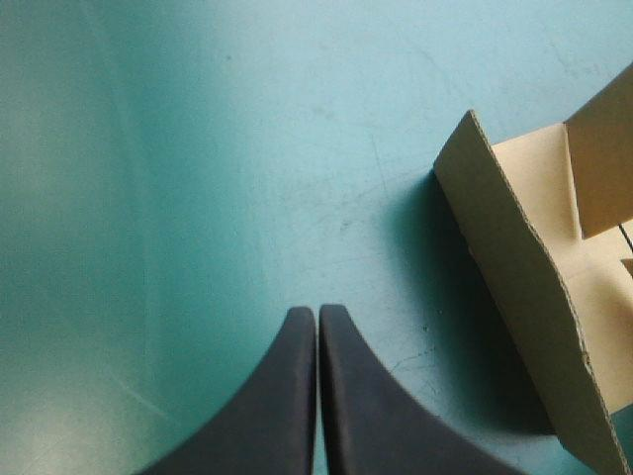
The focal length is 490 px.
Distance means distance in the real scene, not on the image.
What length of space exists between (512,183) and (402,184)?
0.08m

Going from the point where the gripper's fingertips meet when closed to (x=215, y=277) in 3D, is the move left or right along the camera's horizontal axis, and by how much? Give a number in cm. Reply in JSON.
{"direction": "left", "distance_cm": 6.0}

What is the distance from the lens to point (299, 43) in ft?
1.15

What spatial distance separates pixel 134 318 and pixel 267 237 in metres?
0.09

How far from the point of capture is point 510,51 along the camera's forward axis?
36.4 centimetres

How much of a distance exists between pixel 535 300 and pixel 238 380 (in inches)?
6.49

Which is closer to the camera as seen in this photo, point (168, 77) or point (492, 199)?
point (492, 199)

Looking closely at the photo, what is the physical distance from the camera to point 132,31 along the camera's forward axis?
13.29 inches

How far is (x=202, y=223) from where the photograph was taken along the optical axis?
305mm

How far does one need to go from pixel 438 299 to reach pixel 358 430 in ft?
0.82

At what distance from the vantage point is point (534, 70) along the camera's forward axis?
361 mm

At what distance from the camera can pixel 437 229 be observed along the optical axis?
31.9cm

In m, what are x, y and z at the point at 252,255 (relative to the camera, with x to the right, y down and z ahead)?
(-0.037, 0.026, 0.302)

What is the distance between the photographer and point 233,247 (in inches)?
11.90

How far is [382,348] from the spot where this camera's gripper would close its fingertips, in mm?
185

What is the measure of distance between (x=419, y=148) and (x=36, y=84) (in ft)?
0.84

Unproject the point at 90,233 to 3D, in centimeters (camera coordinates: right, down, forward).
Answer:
(-13.3, 1.2, 29.6)

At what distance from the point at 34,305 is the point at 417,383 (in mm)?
226

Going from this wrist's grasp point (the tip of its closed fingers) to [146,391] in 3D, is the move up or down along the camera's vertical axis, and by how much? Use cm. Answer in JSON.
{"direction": "down", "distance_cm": 6.8}

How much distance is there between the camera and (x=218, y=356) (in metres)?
0.28

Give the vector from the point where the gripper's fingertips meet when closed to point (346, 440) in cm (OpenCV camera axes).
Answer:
(0.3, -0.1, -5.4)

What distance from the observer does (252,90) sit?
33.4cm

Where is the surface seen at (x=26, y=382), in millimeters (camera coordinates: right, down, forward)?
(-156, 93, 270)
